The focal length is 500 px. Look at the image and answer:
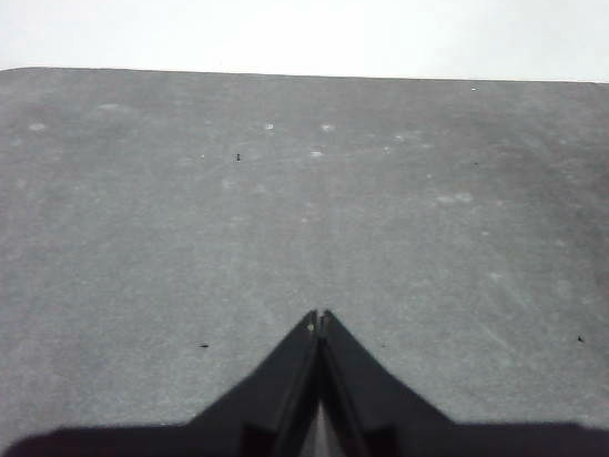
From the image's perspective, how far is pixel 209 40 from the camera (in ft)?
2.263

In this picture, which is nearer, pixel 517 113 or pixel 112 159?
pixel 112 159

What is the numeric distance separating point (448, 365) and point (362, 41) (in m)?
0.537

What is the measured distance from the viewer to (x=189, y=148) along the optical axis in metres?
0.500

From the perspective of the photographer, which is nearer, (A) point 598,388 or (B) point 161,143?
(A) point 598,388

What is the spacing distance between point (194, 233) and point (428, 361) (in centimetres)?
19.2

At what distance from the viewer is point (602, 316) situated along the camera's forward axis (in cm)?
31.2

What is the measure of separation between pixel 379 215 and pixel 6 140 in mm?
370

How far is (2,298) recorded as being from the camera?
0.309 m

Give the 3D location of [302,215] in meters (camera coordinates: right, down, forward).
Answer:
(-0.002, -0.010, 0.401)

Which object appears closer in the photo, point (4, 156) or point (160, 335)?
point (160, 335)

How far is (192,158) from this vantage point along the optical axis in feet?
1.579

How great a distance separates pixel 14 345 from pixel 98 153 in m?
0.244

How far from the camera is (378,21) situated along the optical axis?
68.2cm

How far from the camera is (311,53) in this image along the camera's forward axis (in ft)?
2.305

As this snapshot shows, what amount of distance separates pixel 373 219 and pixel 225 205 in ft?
0.393

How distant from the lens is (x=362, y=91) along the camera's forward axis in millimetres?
671

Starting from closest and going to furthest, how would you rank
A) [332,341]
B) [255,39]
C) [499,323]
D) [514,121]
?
[332,341] → [499,323] → [514,121] → [255,39]

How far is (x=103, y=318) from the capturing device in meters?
0.298

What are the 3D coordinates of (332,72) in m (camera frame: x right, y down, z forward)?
(0.040, -0.223, 0.719)

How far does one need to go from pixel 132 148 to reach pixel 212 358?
0.290m

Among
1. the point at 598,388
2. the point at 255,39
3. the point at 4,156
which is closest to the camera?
the point at 598,388

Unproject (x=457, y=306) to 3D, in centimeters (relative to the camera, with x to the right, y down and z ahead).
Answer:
(9.7, 4.9, 31.6)
